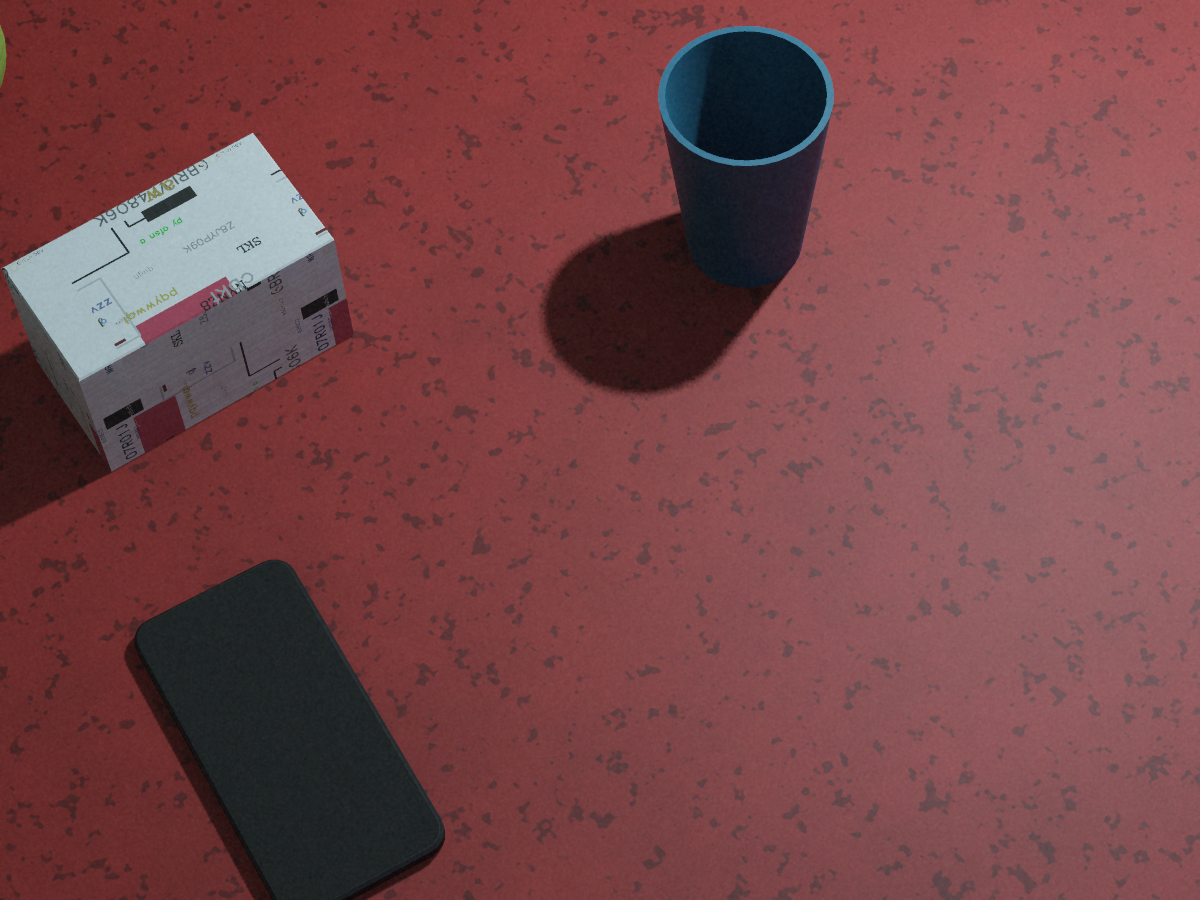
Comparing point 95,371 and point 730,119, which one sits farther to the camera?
point 730,119

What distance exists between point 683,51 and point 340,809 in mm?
361

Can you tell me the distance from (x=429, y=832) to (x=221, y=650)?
12.6 cm

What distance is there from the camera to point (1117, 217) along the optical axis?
1.353m

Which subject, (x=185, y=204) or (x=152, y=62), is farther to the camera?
(x=152, y=62)

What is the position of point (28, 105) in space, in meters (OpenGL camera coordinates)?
(-0.277, 0.167, -1.412)

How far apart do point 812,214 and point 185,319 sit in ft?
0.996

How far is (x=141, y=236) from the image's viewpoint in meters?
1.274

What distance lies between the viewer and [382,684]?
1245 millimetres

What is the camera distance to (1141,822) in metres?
1.199

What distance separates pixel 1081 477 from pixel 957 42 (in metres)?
0.248

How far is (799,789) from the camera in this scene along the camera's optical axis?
1.212 m

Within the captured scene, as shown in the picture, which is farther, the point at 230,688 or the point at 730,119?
the point at 730,119

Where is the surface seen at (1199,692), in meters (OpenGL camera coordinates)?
(0.253, -0.102, -1.228)

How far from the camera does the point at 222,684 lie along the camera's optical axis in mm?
1238

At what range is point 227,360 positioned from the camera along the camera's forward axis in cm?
129.1

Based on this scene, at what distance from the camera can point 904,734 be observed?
1.223m
